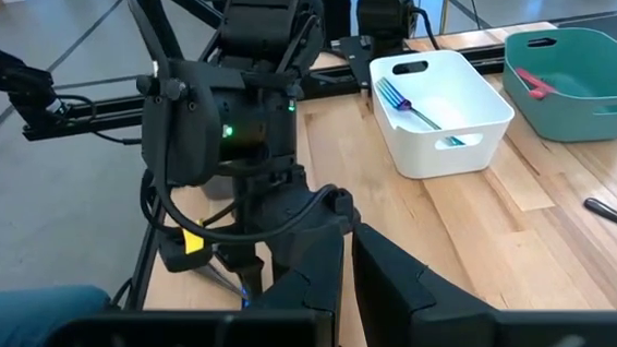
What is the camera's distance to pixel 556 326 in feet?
0.109

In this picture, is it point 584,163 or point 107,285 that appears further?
point 107,285

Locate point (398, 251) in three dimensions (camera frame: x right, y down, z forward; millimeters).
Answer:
(21, 18, 82)

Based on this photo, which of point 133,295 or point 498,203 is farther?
point 498,203

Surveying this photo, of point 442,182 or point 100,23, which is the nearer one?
point 442,182

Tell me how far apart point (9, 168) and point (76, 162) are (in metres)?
0.386

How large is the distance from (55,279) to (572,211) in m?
1.694

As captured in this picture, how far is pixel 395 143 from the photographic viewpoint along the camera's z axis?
444 millimetres

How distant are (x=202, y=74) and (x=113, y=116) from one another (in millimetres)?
506

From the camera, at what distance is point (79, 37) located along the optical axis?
3.270 metres

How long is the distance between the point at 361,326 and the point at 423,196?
18.2cm

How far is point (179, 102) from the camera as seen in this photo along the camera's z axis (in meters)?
0.211

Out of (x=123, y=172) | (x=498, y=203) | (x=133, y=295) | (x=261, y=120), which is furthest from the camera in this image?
(x=123, y=172)

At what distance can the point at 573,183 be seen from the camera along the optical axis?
0.421 m

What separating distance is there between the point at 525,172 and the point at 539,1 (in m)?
3.381

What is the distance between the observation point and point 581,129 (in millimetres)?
451

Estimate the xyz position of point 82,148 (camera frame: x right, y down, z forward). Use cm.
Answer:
(-130.7, -14.2, 206.2)

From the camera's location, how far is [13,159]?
2.052 m

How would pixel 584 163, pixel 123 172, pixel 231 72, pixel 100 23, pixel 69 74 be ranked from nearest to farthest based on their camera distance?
pixel 231 72 → pixel 584 163 → pixel 123 172 → pixel 69 74 → pixel 100 23

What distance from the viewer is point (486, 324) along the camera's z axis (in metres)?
0.040

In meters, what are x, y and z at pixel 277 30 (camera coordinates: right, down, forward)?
(-0.022, -0.101, 0.250)

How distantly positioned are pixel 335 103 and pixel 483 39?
377 millimetres

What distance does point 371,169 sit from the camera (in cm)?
47.7
